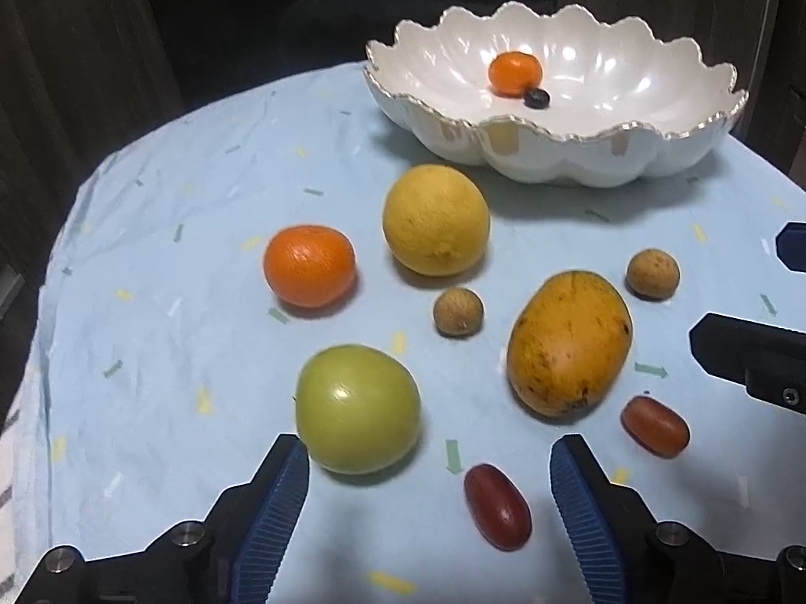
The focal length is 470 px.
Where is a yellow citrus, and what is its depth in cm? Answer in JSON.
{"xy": [436, 219], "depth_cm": 21.2}
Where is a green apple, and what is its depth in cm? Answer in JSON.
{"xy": [357, 409], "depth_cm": 15.1}
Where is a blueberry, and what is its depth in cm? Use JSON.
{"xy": [537, 99], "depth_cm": 34.2}
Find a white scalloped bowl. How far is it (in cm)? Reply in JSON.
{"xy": [632, 146], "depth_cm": 21.4}
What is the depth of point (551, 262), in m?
0.246
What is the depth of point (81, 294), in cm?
25.5
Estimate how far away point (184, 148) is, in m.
0.374
